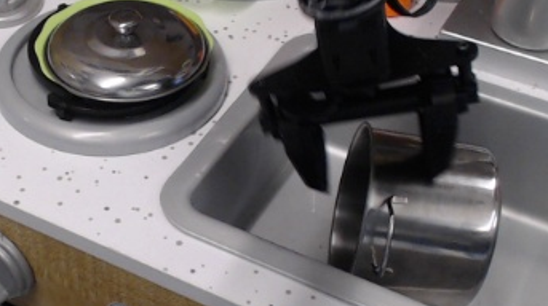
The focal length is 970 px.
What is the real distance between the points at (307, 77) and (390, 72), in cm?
3.9
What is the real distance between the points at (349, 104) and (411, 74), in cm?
3.5
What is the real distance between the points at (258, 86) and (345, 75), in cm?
4.3
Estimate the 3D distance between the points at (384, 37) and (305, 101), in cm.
5.9
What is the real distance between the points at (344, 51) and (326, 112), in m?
0.04
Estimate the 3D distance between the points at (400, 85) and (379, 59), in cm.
3.4
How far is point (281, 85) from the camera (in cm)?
45.6
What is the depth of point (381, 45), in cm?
42.6
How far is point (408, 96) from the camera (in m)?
0.46
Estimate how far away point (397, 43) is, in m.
0.46
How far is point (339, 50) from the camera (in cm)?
42.9
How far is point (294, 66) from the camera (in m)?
0.46
